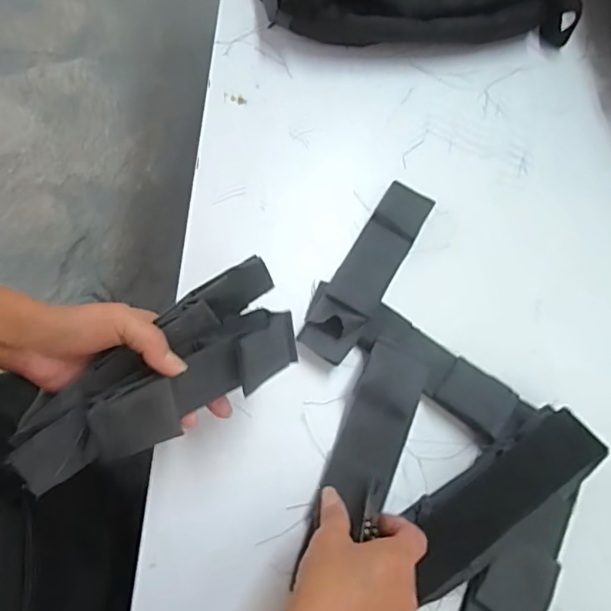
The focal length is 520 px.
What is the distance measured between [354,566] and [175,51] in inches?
62.30

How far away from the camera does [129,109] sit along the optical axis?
56.88 inches

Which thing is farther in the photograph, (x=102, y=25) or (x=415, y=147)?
(x=102, y=25)

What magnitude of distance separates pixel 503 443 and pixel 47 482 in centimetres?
33.6

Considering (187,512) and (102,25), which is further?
(102,25)

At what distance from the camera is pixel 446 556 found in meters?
0.424

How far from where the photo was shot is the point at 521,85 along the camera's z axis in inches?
24.90

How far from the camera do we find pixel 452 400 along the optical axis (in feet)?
1.523

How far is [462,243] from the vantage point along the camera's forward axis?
53.0cm

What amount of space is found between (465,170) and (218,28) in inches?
13.25

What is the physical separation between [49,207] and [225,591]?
3.991 ft

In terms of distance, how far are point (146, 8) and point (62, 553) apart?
1.708 metres

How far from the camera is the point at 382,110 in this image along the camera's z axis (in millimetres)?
586

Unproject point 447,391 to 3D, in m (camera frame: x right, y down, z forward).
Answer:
(0.113, 0.067, 0.466)

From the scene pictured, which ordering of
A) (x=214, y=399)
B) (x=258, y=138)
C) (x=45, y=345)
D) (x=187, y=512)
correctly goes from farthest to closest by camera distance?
1. (x=258, y=138)
2. (x=187, y=512)
3. (x=214, y=399)
4. (x=45, y=345)

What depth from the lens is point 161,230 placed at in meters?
1.338

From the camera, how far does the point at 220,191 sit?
51.4cm

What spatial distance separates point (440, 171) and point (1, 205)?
124.9cm

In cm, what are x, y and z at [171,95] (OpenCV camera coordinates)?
(-40.0, -63.4, 144.7)

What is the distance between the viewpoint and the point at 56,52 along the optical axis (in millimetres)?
1593

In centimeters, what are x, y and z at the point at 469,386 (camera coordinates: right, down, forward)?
(13.3, 6.4, 47.3)

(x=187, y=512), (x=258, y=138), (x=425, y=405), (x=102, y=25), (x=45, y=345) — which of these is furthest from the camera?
(x=102, y=25)

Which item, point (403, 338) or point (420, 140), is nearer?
point (403, 338)
